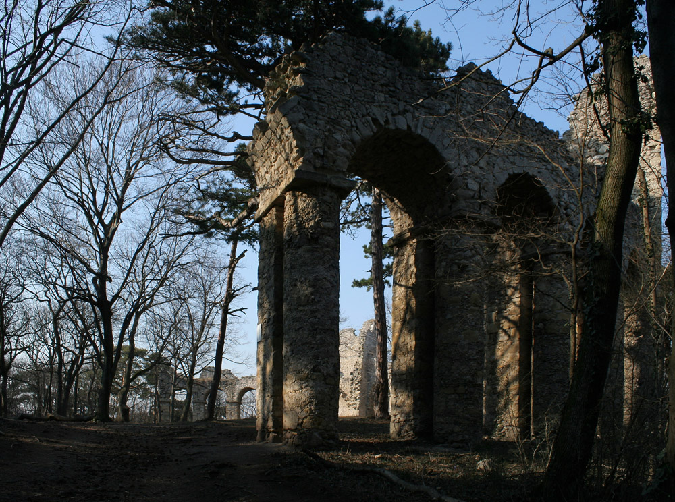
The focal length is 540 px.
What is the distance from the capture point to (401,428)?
9.26m

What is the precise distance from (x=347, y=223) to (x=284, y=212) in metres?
8.58

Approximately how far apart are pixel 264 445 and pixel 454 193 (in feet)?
16.6

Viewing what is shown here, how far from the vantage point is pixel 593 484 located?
499 cm

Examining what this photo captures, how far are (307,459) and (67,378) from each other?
714 inches

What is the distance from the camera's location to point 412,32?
11.6 m

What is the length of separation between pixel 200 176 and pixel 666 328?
10.9 meters

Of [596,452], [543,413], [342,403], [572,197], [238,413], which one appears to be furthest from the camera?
[238,413]

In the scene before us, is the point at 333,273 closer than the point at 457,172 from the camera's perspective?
Yes

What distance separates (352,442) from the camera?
7.94 meters

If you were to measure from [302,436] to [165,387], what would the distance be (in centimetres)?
2424

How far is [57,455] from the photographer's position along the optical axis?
6988mm

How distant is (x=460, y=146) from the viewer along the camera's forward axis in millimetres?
9477

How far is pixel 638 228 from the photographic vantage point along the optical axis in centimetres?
1243

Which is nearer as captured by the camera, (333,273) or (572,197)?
(333,273)

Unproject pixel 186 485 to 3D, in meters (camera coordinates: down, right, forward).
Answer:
(2.44, -1.57, 5.64)

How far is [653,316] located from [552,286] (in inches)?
216

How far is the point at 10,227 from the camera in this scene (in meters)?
7.78

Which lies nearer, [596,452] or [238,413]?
[596,452]

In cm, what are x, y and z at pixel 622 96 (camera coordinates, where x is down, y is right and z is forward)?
(-135, 250, 476)

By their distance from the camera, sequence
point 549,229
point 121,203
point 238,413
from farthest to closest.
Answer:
point 238,413
point 121,203
point 549,229

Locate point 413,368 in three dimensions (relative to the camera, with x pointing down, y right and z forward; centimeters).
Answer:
(202, 130, 930)

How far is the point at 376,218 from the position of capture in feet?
50.8
